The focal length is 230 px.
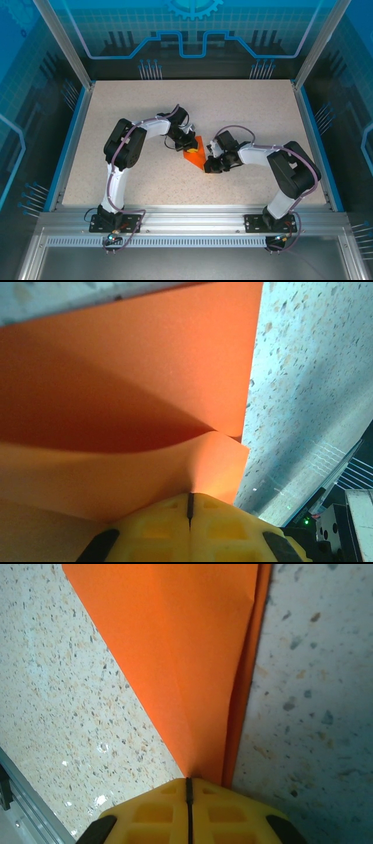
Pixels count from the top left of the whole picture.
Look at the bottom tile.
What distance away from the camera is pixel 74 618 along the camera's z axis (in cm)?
11.4

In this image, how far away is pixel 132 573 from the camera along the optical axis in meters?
0.078

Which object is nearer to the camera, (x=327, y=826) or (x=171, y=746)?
(x=327, y=826)

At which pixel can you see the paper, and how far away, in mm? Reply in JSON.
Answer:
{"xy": [187, 651], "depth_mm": 72}

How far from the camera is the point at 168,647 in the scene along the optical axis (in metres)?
0.077

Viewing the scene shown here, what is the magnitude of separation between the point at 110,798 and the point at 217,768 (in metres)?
0.092

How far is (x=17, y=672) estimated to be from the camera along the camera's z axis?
18.1cm

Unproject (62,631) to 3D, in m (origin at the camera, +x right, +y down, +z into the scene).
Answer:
(-0.068, -0.041, 0.124)

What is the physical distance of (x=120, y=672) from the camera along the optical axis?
103 millimetres

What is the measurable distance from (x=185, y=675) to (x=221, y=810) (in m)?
0.044

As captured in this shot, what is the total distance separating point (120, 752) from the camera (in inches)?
4.75

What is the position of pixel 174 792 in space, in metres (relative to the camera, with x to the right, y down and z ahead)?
(-0.004, 0.030, 0.078)

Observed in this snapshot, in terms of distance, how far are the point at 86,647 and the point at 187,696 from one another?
6.8 centimetres

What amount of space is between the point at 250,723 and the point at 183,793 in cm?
3.2

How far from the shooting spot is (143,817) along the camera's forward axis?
2.73 inches

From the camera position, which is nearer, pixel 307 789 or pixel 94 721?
pixel 307 789

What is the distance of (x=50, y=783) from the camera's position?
203 millimetres

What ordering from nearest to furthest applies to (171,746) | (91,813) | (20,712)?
(171,746) → (91,813) → (20,712)
